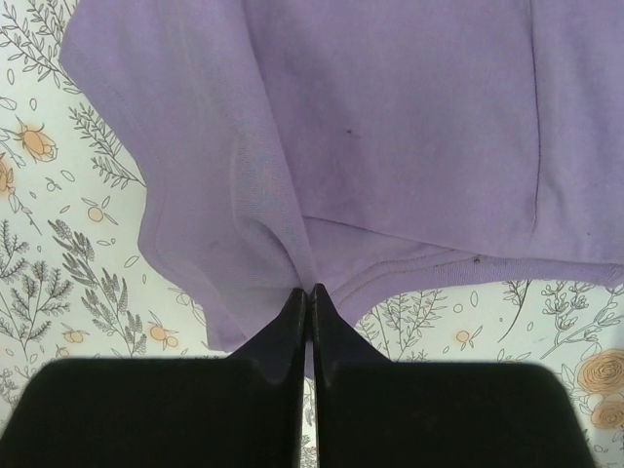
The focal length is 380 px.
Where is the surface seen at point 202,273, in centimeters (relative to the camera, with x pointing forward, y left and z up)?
(20.6, 5.9, -1.9)

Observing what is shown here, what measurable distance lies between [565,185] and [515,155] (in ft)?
0.110

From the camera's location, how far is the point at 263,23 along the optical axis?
0.178 metres

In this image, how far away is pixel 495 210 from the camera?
210 millimetres

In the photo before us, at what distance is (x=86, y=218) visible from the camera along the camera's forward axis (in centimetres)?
22.7

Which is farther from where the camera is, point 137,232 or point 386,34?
point 137,232

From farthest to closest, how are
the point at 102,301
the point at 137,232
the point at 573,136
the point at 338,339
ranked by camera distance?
the point at 102,301
the point at 137,232
the point at 573,136
the point at 338,339

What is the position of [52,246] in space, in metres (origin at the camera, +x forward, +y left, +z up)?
(0.236, 0.162, -0.005)

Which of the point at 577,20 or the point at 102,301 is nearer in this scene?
the point at 577,20

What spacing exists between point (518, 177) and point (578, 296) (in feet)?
0.295

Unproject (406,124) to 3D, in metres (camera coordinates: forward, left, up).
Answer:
(0.194, -0.048, 0.058)

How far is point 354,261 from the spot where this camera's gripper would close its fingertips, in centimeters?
7.4

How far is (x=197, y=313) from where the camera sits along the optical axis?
0.823 ft

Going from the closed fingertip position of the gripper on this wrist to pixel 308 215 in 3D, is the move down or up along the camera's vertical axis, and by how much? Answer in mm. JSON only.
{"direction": "up", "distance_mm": 31}

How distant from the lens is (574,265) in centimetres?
21.0

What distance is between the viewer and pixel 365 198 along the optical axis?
207 millimetres

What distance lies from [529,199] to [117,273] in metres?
0.248

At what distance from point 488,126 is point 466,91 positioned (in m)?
0.022

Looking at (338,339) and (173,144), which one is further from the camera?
(173,144)

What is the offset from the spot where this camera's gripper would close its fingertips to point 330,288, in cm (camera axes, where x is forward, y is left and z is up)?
(7.9, -1.2, -1.0)

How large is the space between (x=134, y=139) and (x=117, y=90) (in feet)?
0.082

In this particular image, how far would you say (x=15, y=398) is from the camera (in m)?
0.296

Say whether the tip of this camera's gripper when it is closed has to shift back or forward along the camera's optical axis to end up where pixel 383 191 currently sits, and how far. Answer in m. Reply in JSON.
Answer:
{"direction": "forward", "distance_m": 0.059}

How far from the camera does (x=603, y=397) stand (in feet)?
0.855

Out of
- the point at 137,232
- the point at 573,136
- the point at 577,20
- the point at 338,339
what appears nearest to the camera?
the point at 338,339

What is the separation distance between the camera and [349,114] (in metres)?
0.193

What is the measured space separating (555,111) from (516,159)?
0.091 ft
